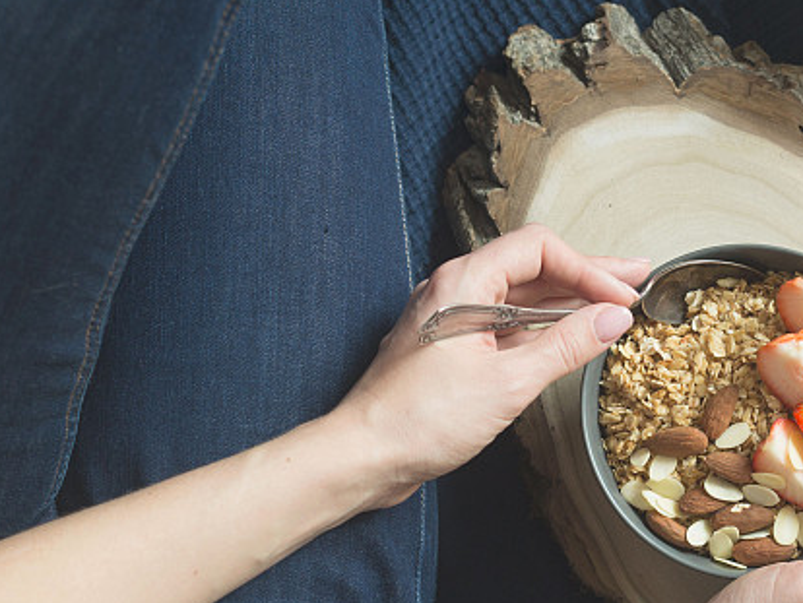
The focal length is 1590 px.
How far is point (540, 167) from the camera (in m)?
0.700
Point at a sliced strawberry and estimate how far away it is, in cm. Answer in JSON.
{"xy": [800, 472], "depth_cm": 62.7}
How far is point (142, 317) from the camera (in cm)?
63.8
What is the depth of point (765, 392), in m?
0.648
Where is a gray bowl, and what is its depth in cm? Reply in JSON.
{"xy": [757, 260], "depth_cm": 66.0}
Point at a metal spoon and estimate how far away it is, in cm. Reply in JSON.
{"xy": [650, 301], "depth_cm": 66.6}
